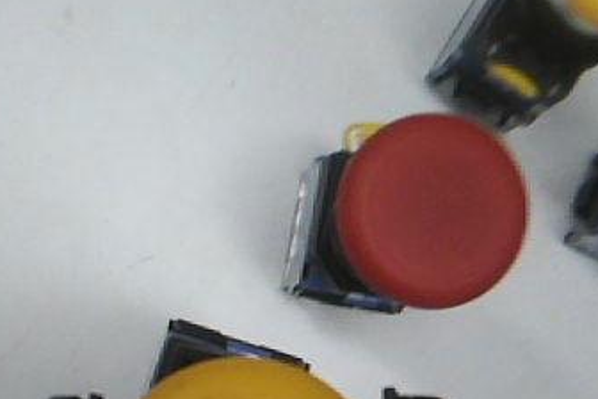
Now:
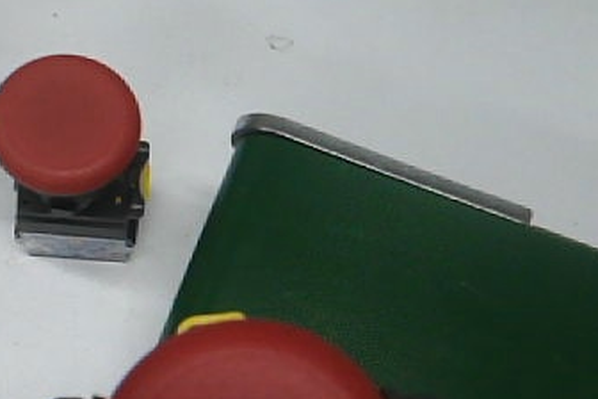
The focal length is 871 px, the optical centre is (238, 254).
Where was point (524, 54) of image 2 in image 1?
out of view
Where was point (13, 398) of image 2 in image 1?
[511, 395]
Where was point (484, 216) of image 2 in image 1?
out of view
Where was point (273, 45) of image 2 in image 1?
out of view
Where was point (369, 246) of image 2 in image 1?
out of view
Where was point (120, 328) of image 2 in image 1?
out of view
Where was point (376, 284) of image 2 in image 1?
out of view
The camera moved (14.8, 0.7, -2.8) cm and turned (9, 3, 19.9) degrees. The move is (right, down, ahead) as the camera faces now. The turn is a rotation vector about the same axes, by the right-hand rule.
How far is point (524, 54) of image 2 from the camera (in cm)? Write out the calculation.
In image 1: out of view, so can't triangulate
Estimated depth ≈ 32.4 cm
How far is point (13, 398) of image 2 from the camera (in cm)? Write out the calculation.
In image 1: (511, 395)
Lens distortion: small
Corrected for the turn = (511, 395) rotated by (-9, -3, -19.9) degrees = (525, 437)
Parallax in x = 525 − 13 = 512 px
Pixels from centre = 525 − 238 = 287 px
Depth = (focal length × move right − pixels from centre × move ahead) ÷ parallax = (871 × 14.8 − 287 × (-2.8)) ÷ 512 = (12890.8 − (-803.6)) ÷ 512 = 13694.4 ÷ 512 = 26.7 cm
